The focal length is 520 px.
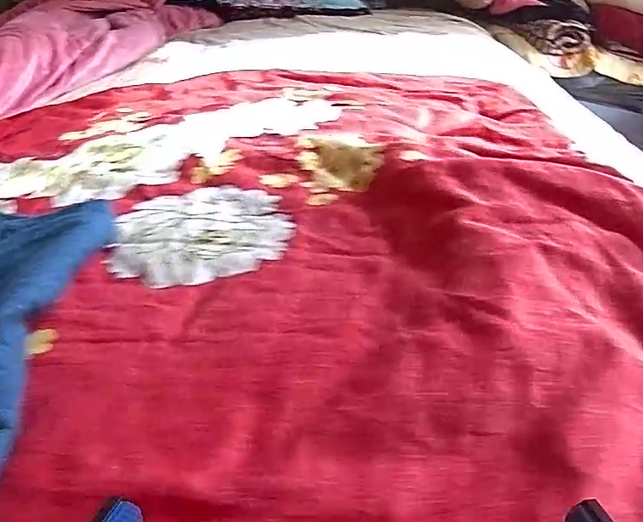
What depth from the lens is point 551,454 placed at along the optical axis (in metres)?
0.16

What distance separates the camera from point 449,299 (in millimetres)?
213

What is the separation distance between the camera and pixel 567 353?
0.611 feet

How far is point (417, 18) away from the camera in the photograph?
1.37 meters

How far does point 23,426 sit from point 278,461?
10.5 cm

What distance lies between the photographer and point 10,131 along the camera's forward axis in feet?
2.01

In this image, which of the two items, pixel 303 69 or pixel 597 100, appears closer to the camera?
pixel 303 69

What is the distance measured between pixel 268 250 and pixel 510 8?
1.45 metres

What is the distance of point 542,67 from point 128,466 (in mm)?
1500

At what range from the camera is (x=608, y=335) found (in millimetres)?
194

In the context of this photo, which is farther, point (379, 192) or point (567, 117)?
point (567, 117)

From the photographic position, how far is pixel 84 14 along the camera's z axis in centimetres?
120.2

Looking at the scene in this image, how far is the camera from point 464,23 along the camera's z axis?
1.31 metres

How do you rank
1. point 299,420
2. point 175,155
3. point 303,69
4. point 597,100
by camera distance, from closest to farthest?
point 299,420 → point 175,155 → point 303,69 → point 597,100

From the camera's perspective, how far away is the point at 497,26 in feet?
4.64

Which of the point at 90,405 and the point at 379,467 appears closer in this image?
the point at 379,467

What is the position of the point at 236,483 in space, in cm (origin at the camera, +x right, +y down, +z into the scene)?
(-2.8, 7.0, 15.5)

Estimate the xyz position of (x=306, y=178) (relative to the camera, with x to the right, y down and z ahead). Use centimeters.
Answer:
(-1.0, -5.7, 35.4)

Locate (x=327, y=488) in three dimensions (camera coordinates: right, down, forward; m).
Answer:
(0.002, 0.071, 0.154)

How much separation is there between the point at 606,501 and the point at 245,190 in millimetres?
277

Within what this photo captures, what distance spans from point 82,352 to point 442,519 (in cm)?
16.6

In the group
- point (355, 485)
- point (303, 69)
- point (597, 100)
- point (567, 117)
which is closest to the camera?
point (355, 485)

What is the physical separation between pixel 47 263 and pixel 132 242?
0.223 ft
